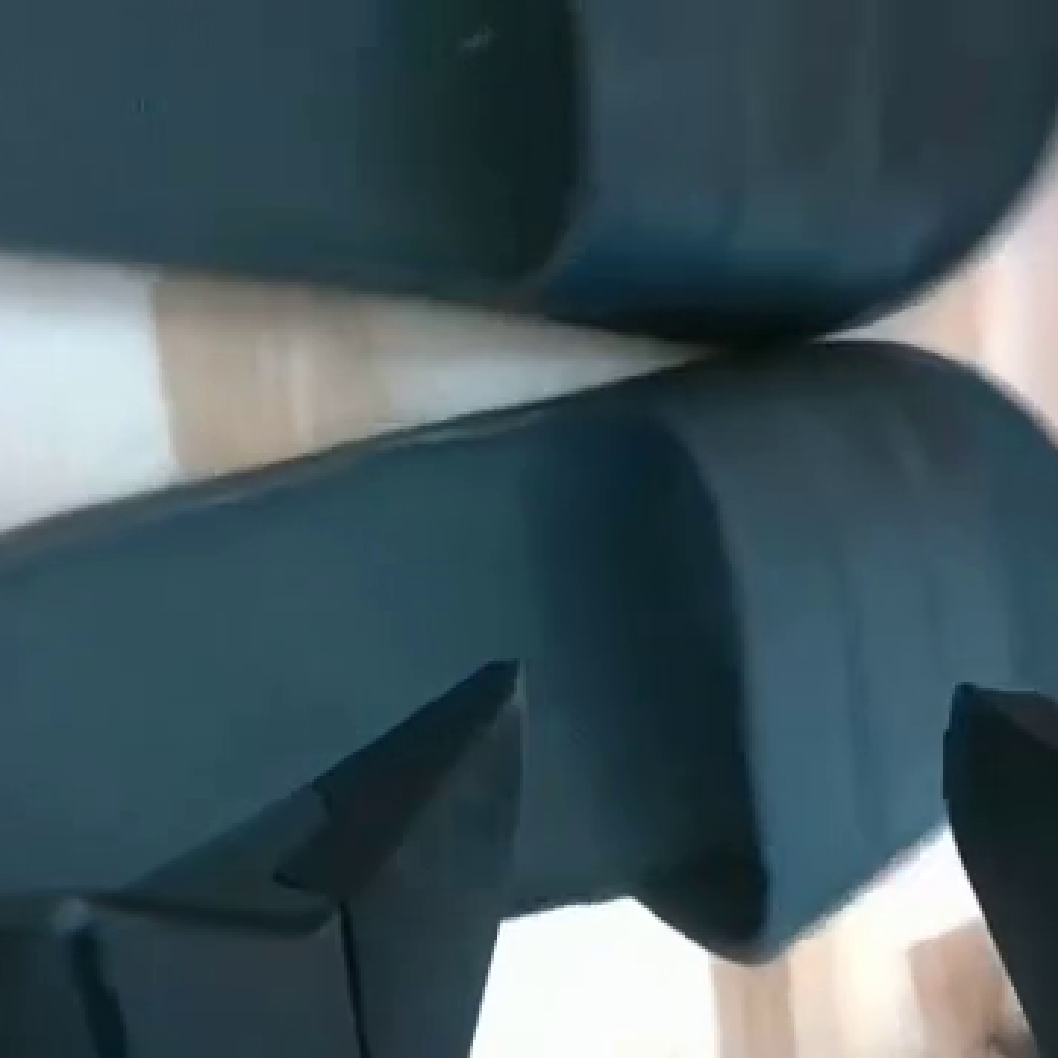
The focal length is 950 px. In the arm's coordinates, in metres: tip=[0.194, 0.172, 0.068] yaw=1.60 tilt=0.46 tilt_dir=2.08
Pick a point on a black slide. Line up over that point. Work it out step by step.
Black slide: pixel (765, 542)
Going straight down, the gripper lands at: (567, 594)
Offset right in the image ≈ 0.022 m
Offset up in the image ≈ 0.012 m
Image right, in the arm's axes = (cos(yaw), sin(yaw)) = (cos(1.60), sin(1.60)) = (-0.029, 1.000)
Image up, in the arm's axes = (-sin(yaw), cos(yaw)) = (-1.000, -0.029)
Move = offset right × image right + offset up × image up = 0.022 × (-0.029, 1.000) + 0.012 × (-1.000, -0.029) = (-0.013, 0.022) m
Target = tip + move = (0.194, 0.172) + (-0.013, 0.022) = (0.181, 0.194) m
Distance to move = √((-0.013)² + 0.022²) = 0.026 m
Lined up already (within 0.02 m)? 0.026 ≥ 0.02, so no
